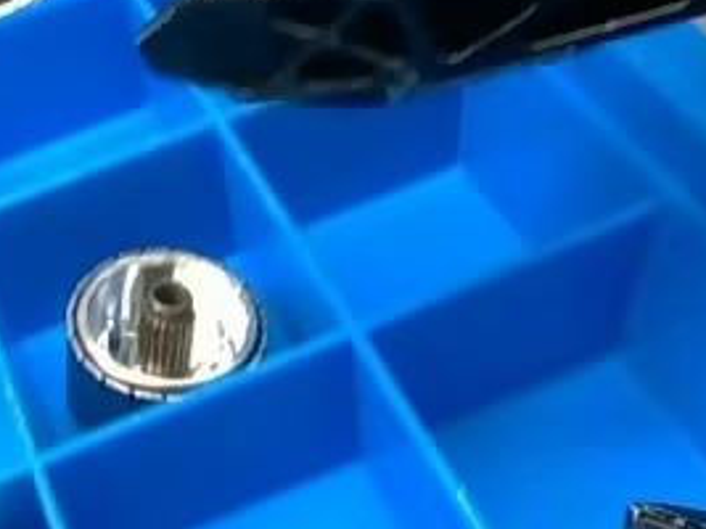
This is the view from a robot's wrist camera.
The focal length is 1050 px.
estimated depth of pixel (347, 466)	178 mm
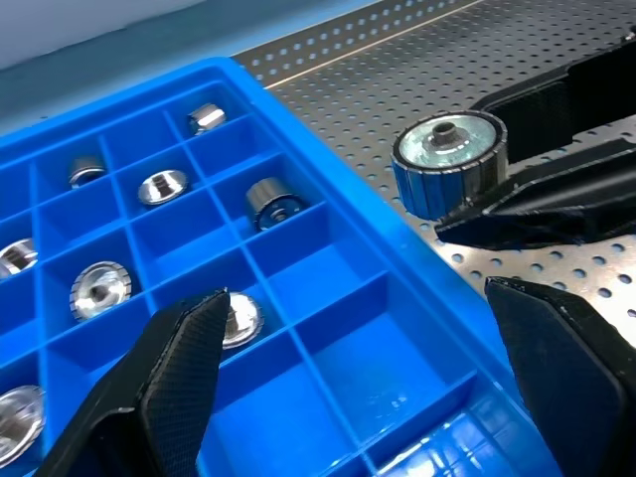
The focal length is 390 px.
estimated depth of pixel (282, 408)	178 mm
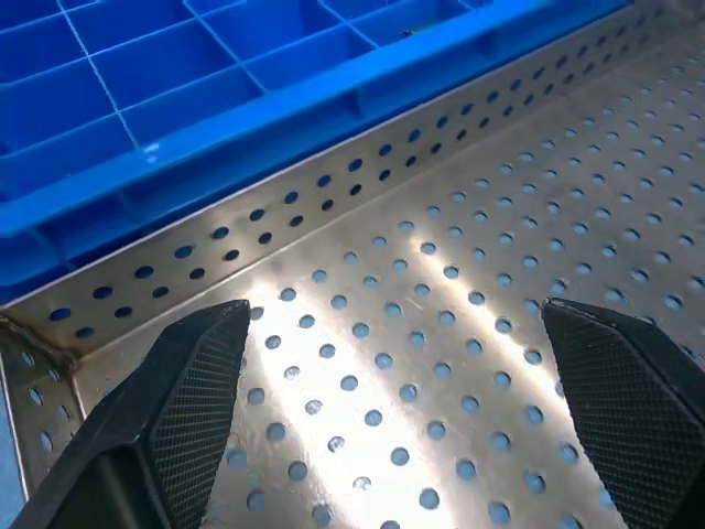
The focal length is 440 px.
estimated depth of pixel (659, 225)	220 mm
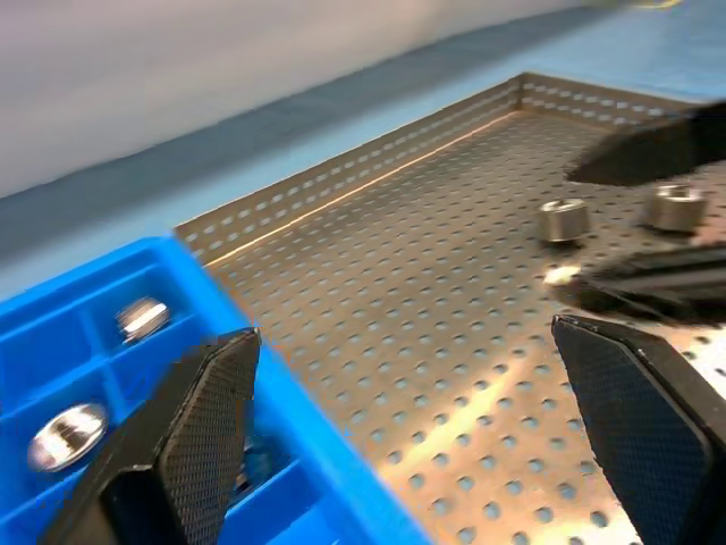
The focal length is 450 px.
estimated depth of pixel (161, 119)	522 mm
